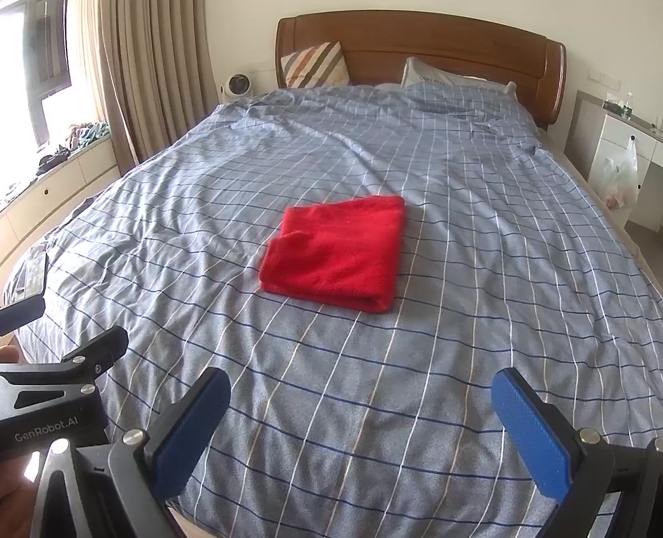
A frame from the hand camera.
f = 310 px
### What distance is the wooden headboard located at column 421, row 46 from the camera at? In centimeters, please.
138.6 cm.

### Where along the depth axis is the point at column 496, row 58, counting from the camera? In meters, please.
1.264 m, roughly.

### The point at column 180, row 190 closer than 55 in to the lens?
Yes

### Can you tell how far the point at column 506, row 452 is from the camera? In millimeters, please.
I'd estimate 222 mm.

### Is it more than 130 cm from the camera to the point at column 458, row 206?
No

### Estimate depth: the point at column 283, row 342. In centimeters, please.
It's about 34.8 cm away.

